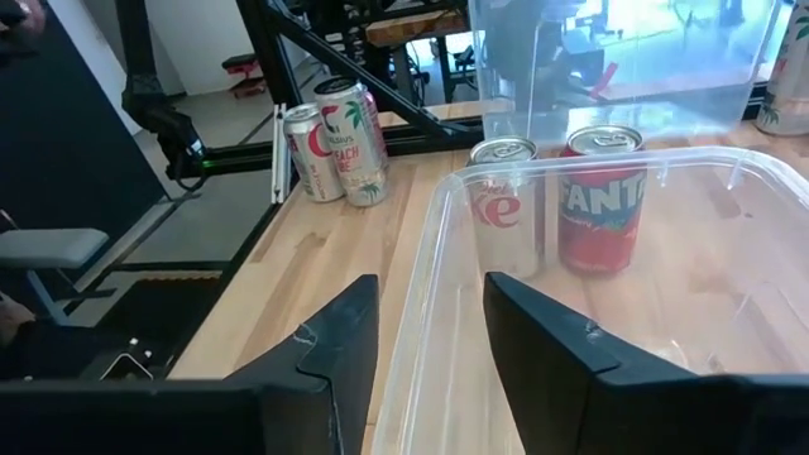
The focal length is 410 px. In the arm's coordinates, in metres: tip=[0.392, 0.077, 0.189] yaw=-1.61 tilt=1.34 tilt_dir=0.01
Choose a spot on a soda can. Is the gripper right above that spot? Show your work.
Soda can: at (341, 99)
Spot straight below the gripper: below the picture
Gap right in the picture ≈ -0.090 m
Gap up in the picture ≈ 0.376 m
Picture right, in the arm's axes = (cos(yaw), sin(yaw)) = (cos(-1.61), sin(-1.61)) = (-0.039, -0.999)
Picture up, in the arm's axes = (-sin(yaw), cos(yaw)) = (0.999, -0.039)
Move = gap right × picture right + gap up × picture up = -0.090 × (-0.039, -0.999) + 0.376 × (0.999, -0.039) = (0.379, 0.075) m
Target = tip + move = (0.392, 0.077) + (0.379, 0.075) = (0.771, 0.152) m
Length of the move = √(0.379² + 0.075²) = 0.386 m
Lined up (within 0.02 m)? 0.386 ≥ 0.02, so no
